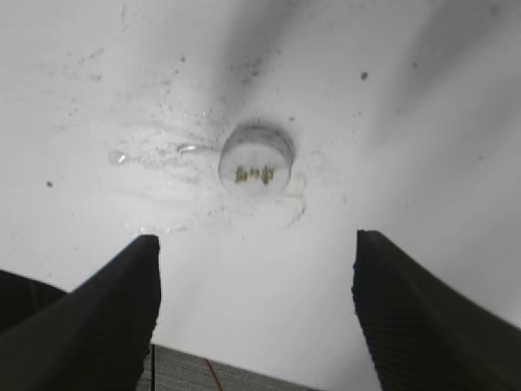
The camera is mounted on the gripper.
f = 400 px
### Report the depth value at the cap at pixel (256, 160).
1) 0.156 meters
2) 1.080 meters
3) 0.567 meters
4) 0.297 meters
1)

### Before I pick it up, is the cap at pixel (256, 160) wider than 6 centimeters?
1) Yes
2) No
2)

